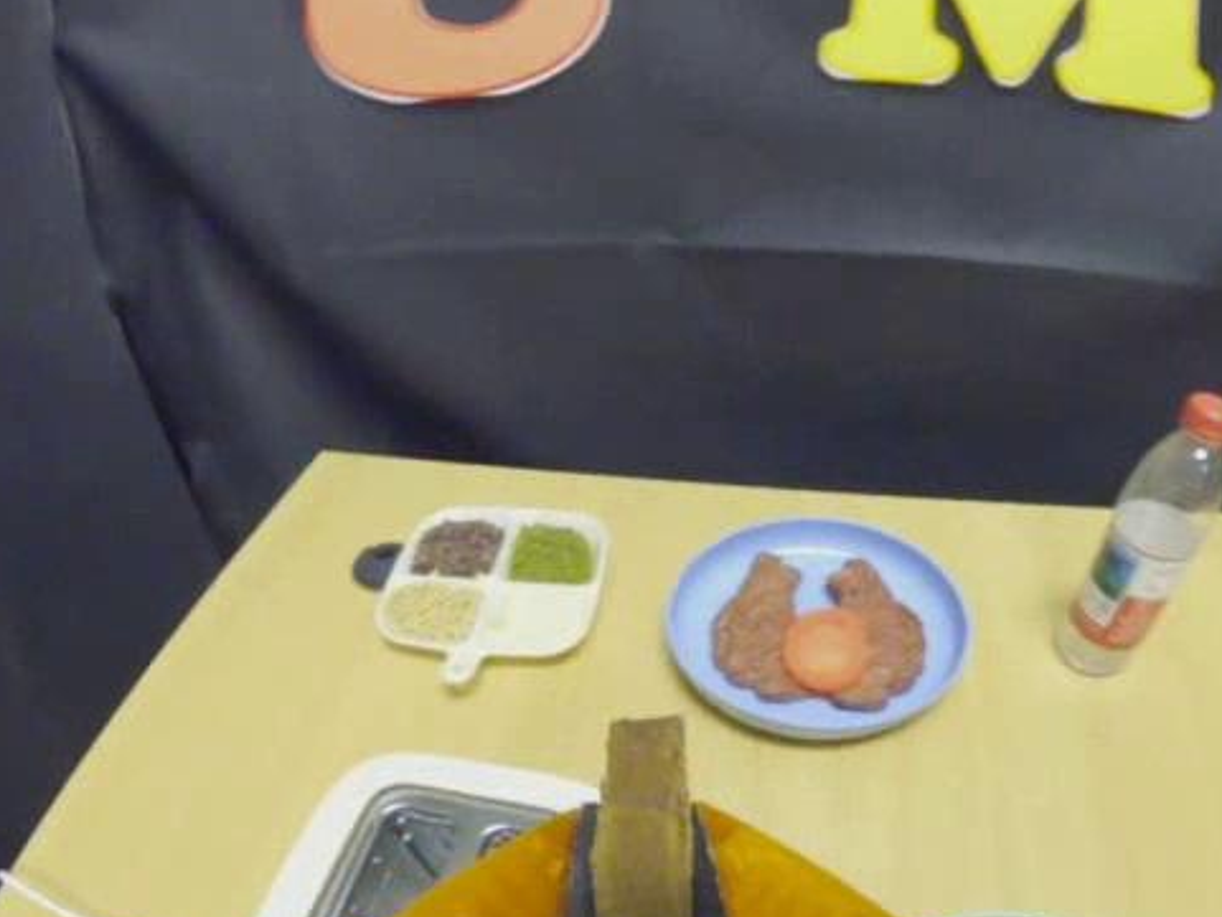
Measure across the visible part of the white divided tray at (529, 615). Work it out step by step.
Physical size ≈ 15.9 cm
Edges: (379, 595), (598, 595)
Size in the image = 598 − 379 = 219 px
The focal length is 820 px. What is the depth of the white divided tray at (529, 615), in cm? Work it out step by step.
Distance from the camera = focal length × physical size ÷ size in the image = 820 × 15.9 ÷ 219 = 59.5 cm
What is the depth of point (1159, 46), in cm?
52.6
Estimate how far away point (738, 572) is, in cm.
58.7
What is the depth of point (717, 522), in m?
0.656
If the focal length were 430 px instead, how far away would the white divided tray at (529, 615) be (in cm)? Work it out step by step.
Distance from the camera = focal length × physical size ÷ size in the image = 430 × 15.9 ÷ 219 = 31.2 cm
